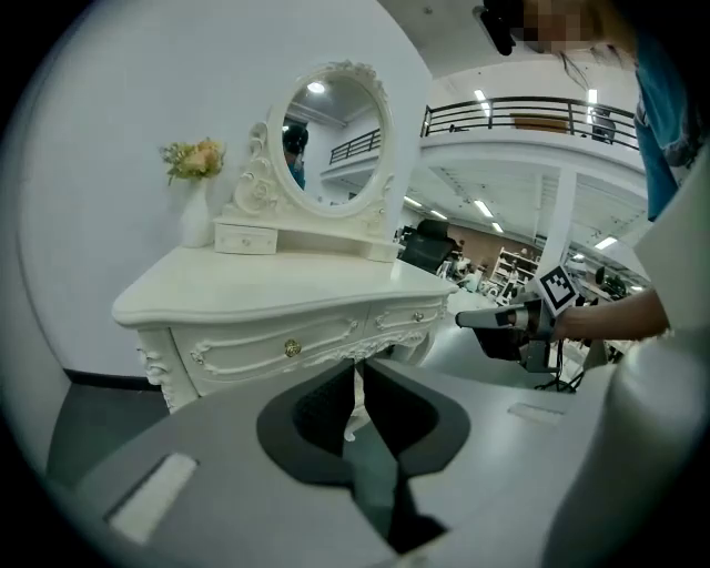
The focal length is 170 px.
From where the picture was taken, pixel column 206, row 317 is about 18.1 cm away.
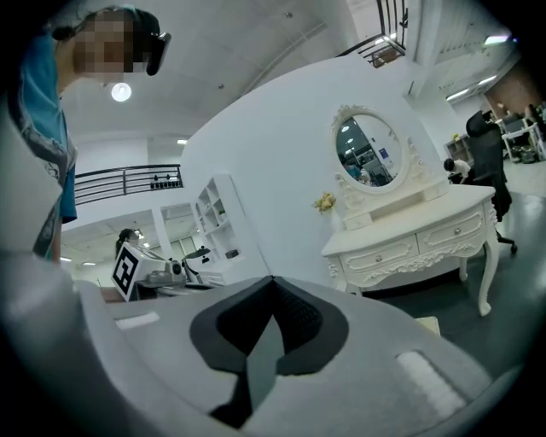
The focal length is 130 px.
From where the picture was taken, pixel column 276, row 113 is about 108.1 cm away.
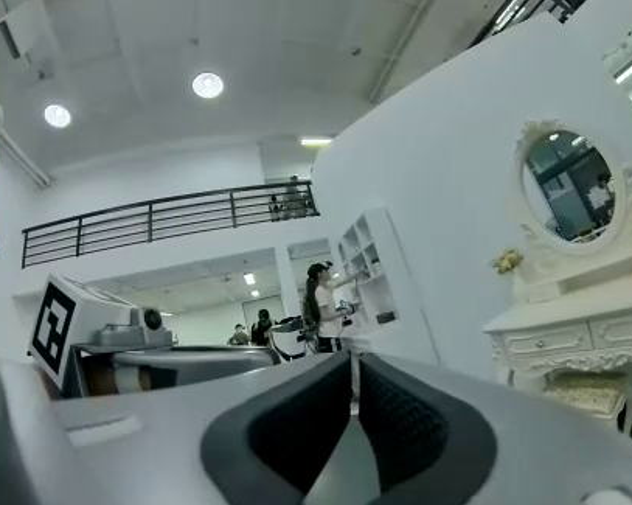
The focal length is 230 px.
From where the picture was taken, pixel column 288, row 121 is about 493.9 cm away.
